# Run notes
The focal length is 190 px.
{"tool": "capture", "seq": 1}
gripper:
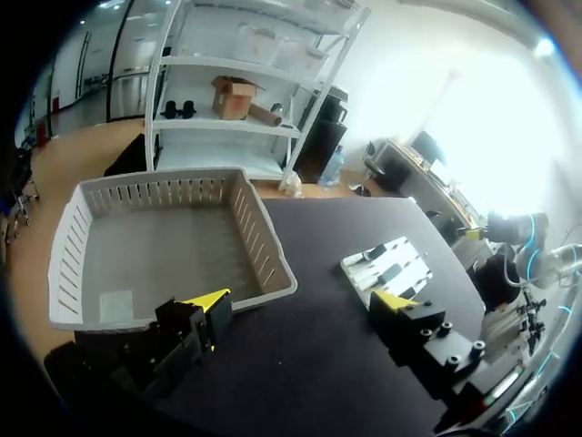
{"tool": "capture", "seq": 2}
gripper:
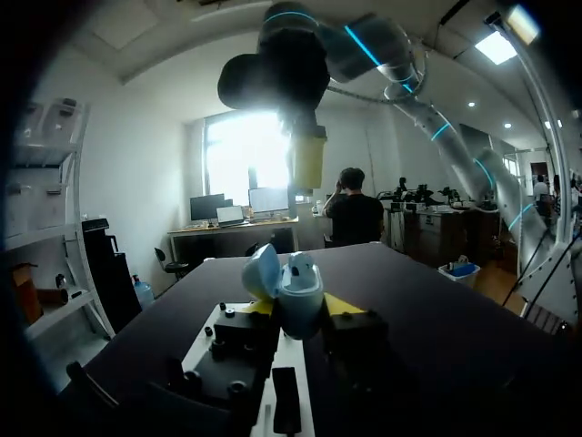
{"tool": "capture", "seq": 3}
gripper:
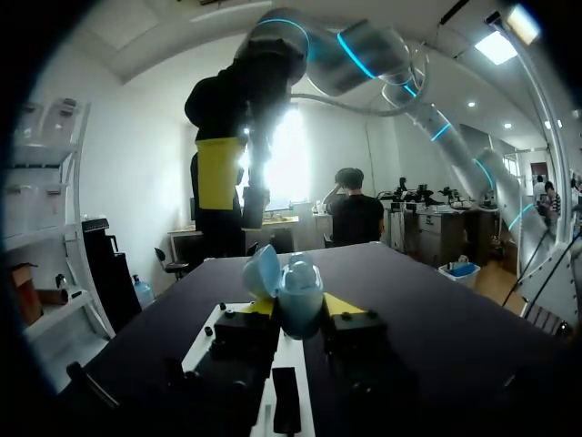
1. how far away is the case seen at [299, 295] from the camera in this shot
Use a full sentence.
By my estimate, the case seen at [299, 295] is 8.4 centimetres from the camera.
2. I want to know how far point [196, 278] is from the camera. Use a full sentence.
The camera sees point [196, 278] at a depth of 49.1 centimetres.
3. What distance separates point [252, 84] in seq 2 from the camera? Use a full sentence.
By my estimate, point [252, 84] in seq 2 is 14.4 centimetres from the camera.
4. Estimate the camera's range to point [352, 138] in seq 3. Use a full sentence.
The picture puts point [352, 138] in seq 3 at a depth of 273.2 centimetres.
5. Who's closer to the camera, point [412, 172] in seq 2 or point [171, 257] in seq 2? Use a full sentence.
Between point [171, 257] in seq 2 and point [412, 172] in seq 2, the nearer to the camera turns out to be point [171, 257] in seq 2.
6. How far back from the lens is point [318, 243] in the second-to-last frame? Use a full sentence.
Point [318, 243] in the second-to-last frame is at a depth of 253.3 centimetres.
